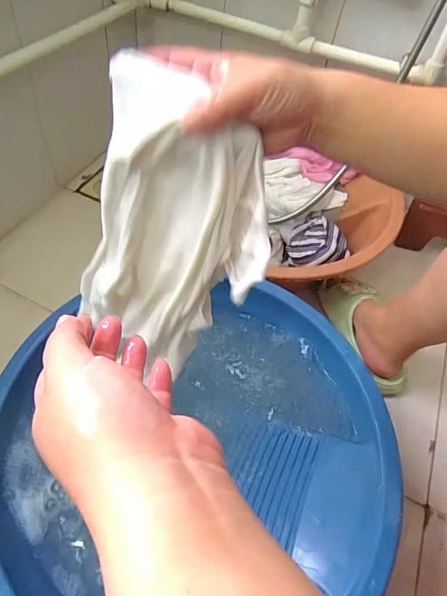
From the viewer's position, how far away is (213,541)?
0.135m

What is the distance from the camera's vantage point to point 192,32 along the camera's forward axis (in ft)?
2.914

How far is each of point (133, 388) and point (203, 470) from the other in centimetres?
4.0

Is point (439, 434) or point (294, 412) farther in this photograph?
point (439, 434)

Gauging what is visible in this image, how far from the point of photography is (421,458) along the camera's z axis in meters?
0.682

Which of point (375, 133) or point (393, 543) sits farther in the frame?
point (393, 543)

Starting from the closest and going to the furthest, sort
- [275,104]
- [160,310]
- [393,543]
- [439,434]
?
[275,104], [160,310], [393,543], [439,434]

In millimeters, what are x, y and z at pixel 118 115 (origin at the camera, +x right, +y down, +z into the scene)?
(-78, -135, 285)

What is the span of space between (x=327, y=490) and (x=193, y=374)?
22.3cm

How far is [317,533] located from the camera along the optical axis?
484 mm

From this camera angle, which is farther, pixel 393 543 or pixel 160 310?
pixel 393 543

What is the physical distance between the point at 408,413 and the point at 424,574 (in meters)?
0.219

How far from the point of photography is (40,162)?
34.71 inches

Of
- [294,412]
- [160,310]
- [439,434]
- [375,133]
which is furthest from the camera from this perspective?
[439,434]

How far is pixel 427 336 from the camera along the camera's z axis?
60.1 centimetres

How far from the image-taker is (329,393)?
577mm

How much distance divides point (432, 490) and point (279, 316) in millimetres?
336

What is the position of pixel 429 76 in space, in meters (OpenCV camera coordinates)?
(0.386, -0.417, 0.755)

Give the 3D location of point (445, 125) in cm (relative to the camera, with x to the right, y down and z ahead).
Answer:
(15.9, -12.5, 29.4)

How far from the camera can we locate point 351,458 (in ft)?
1.736

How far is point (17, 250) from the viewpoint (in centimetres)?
83.7

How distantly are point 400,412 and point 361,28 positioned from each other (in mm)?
720

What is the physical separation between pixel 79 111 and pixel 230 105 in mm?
786
